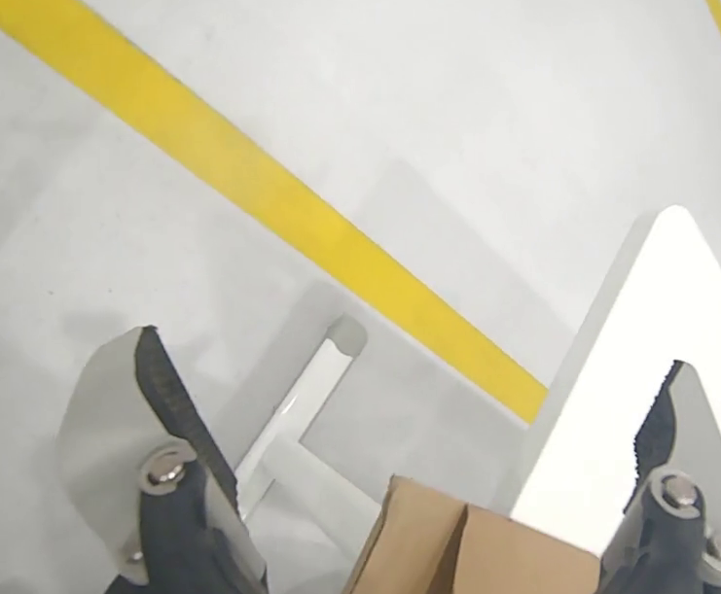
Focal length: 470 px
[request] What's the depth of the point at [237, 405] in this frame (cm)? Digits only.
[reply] 75.7
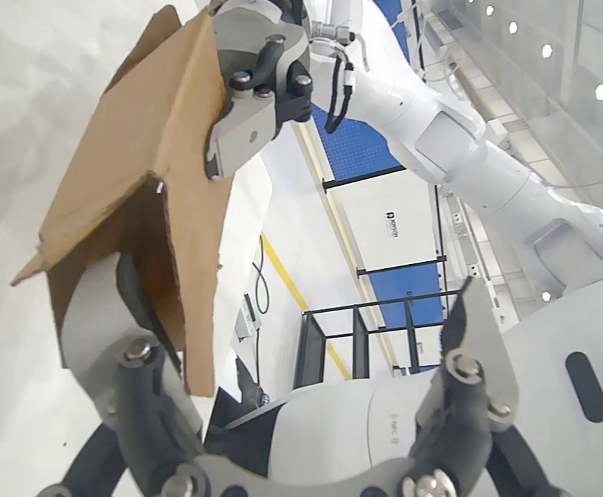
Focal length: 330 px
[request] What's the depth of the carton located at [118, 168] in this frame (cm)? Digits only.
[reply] 9.8
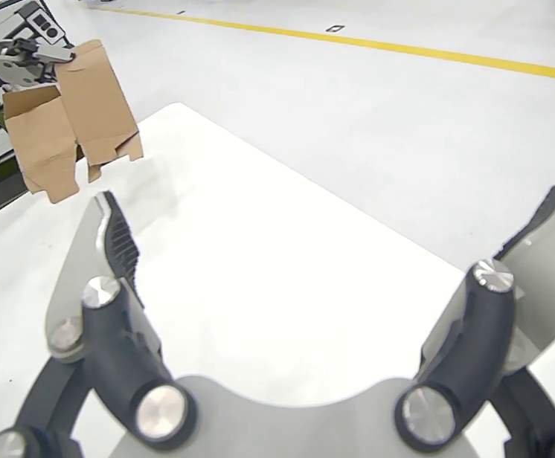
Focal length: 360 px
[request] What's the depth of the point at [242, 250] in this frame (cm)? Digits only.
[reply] 46.1
